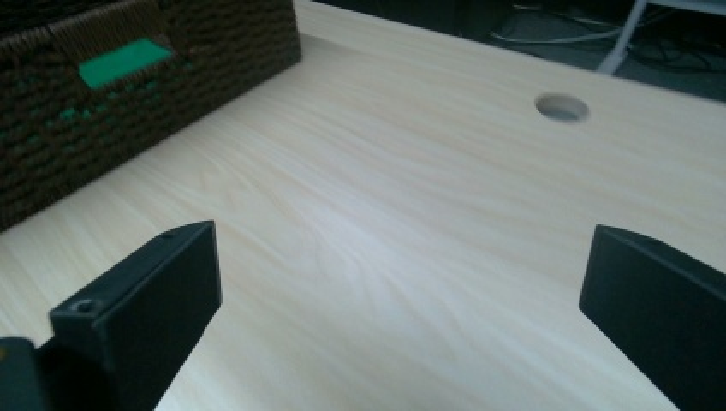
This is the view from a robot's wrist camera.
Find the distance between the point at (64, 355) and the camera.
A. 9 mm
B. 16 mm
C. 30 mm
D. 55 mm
D
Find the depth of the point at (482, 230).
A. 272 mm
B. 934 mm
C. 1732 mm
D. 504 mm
A
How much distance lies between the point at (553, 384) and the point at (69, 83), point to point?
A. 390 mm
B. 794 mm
A
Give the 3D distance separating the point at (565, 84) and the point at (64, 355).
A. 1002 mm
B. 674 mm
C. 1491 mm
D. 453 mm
D
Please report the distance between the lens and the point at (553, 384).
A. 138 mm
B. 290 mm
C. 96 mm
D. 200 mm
D
